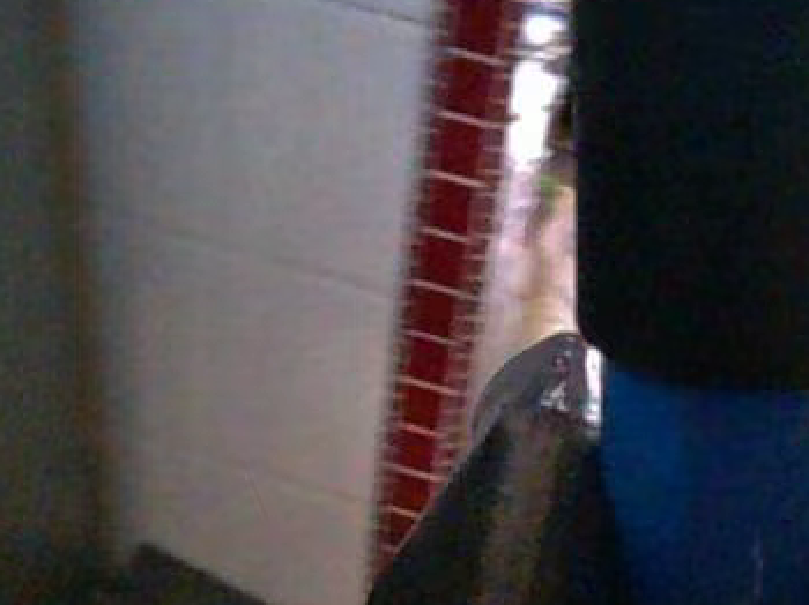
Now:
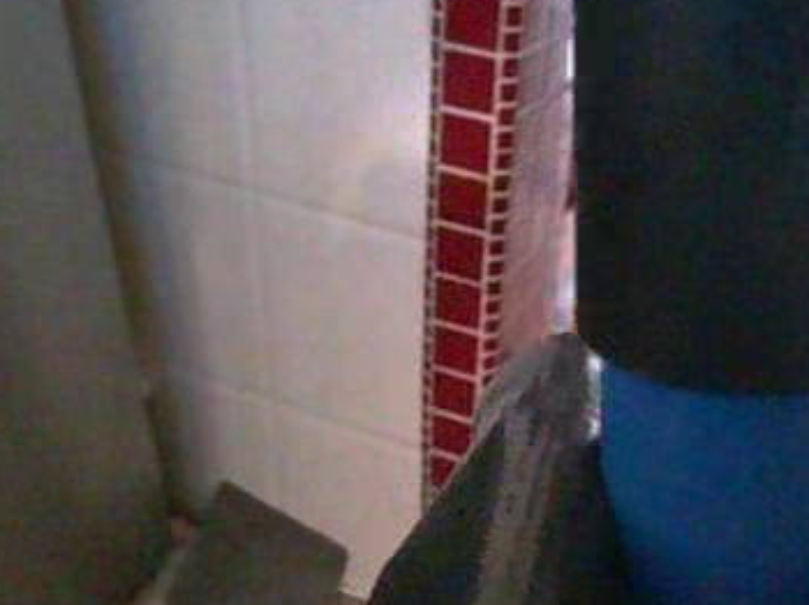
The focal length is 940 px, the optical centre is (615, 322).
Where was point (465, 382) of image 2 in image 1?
[429, 438]
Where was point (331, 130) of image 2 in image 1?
[307, 188]
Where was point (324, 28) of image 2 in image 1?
[310, 89]
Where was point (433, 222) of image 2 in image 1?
[410, 282]
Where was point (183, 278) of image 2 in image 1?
[122, 330]
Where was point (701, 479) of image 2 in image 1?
on the gripper
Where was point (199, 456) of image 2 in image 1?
[126, 518]
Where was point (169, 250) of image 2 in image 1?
[110, 301]
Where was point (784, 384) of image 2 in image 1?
on the gripper
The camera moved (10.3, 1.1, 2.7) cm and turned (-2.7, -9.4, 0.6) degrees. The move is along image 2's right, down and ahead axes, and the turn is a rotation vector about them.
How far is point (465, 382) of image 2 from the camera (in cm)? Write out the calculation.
In image 1: (429, 438)
Lens distortion: small
Without the rotation = (429, 438) rotated by (2.7, 9.4, -0.6) degrees = (587, 393)
Shift in x = 587 − 465 = 122 px
Pixels from centre = 587 − 615 = -28 px
Depth = (focal length × move right − pixels from centre × move ahead) / shift = (940 × 10.3 − (-28) × 2.7) / 122 = (9682 − (-75.6)) / 122 = 9757.6 / 122 = 80.0 cm
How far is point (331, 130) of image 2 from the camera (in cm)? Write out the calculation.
In image 1: (307, 188)
Lens distortion: small
Without the rotation = (307, 188) rotated by (2.7, 9.4, -0.6) degrees = (467, 151)
Shift in x = 467 − 331 = 136 px
Pixels from centre = 467 − 615 = -148 px
Depth = (focal length × move right − pixels from centre × move ahead) / shift = (940 × 10.3 − (-148) × 2.7) / 136 = (9682 − (-399.6)) / 136 = 10081.6 / 136 = 74.1 cm
